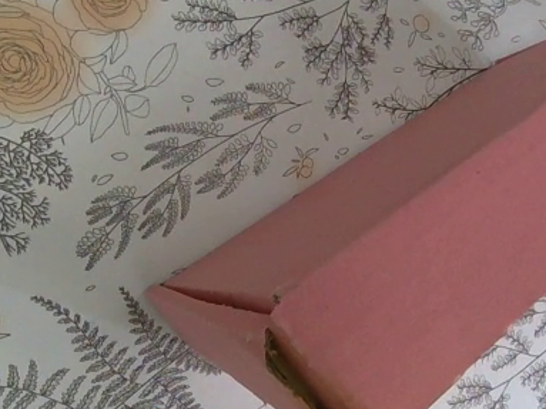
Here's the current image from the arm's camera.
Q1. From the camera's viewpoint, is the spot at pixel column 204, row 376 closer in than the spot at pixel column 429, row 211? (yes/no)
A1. no

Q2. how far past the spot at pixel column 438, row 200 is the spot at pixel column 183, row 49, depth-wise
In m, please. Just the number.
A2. 0.12

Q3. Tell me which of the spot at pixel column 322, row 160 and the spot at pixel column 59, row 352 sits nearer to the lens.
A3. spot at pixel column 59, row 352

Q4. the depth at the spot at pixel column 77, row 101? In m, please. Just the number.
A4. 0.21

